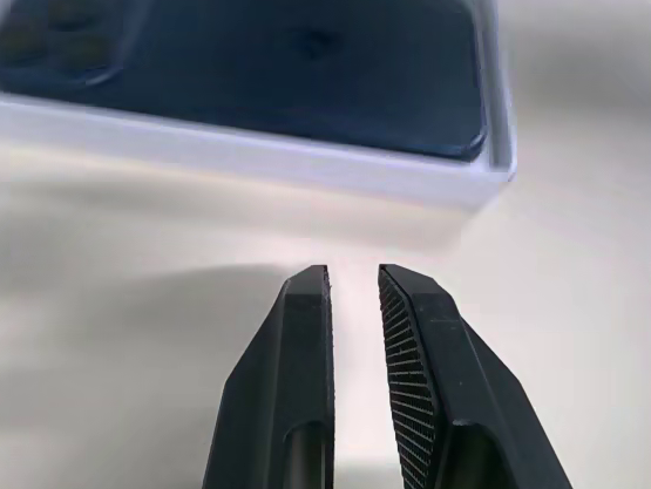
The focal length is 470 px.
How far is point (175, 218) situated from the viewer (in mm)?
122

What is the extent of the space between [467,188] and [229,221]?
0.070 meters

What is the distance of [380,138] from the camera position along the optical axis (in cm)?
13.0

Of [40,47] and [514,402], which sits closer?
[514,402]

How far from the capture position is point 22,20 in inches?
4.95

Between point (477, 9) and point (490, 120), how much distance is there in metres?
0.051

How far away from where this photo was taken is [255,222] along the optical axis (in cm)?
12.6

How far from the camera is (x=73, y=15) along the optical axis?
0.129 m

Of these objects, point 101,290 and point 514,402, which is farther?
point 101,290

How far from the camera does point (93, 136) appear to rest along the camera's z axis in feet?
0.401

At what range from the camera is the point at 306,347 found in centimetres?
6.8

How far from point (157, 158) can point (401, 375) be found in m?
0.091

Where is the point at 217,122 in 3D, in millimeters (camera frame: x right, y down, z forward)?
(-29, -33, 123)

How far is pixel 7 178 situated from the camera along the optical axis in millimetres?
119

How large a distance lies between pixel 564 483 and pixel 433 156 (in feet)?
0.311

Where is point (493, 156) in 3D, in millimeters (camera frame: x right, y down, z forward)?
(51, -27, 142)

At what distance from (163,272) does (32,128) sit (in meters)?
0.055

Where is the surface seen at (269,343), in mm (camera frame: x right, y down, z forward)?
(-8, 15, 69)

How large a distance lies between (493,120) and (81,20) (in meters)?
0.128

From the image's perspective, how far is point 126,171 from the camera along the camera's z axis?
0.126 meters
